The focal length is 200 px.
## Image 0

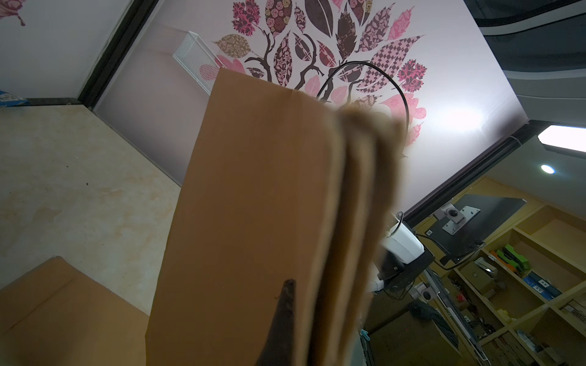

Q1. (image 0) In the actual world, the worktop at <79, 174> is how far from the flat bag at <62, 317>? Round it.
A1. Best guess: 28 centimeters.

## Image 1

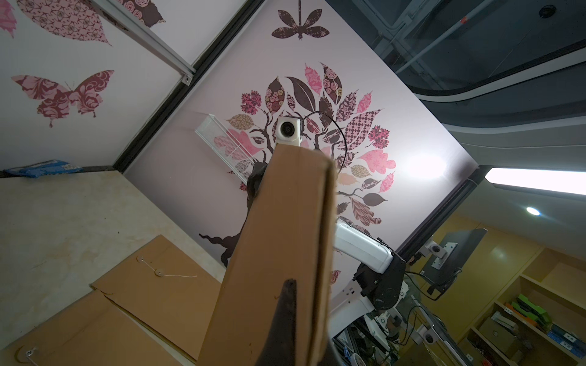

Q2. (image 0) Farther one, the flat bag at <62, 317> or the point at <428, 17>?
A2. The point at <428, 17> is more distant.

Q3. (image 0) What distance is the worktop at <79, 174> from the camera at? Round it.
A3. Maybe 45 centimeters.

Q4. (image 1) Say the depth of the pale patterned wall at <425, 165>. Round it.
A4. I'd estimate 80 centimeters.

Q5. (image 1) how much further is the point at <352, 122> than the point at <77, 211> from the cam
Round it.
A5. Approximately 28 centimeters.

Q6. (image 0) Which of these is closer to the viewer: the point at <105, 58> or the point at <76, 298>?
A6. The point at <76, 298> is closest.

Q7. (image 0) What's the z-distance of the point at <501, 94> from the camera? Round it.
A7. Roughly 62 centimeters.

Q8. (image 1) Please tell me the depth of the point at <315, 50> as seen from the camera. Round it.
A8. The point at <315, 50> sits about 76 centimeters away.

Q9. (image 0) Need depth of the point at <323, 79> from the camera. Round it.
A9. Close to 62 centimeters.

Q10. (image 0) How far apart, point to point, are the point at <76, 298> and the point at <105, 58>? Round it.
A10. The distance is about 58 centimeters.

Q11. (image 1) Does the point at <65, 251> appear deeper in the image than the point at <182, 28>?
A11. No

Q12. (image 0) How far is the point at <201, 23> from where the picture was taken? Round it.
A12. About 58 centimeters from the camera.

